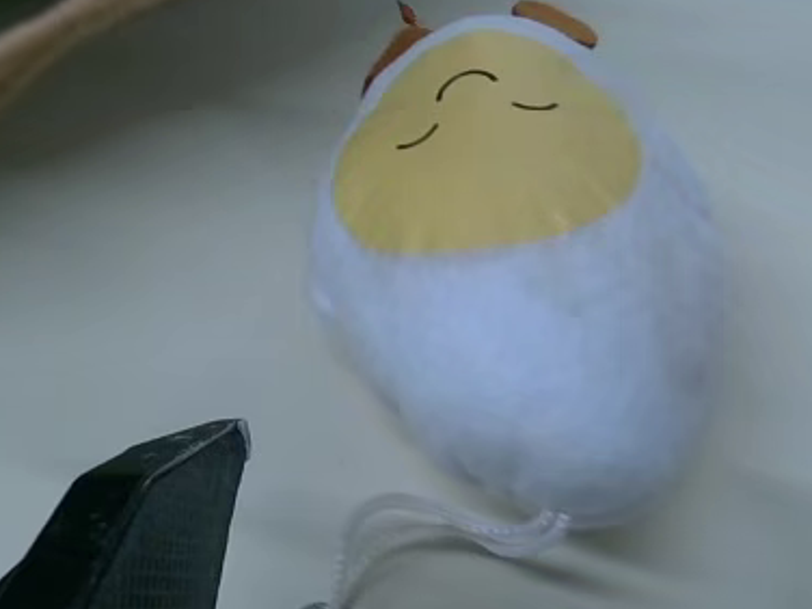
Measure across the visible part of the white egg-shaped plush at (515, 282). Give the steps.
Physical size ≈ 9.3 cm
Edge pixels: (502, 15), (530, 558)
Apparent size = √((530 - 502)² + (558 - 15)²) = 544 px
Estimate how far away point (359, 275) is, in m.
0.13
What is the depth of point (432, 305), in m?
0.12
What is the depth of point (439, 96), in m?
0.14
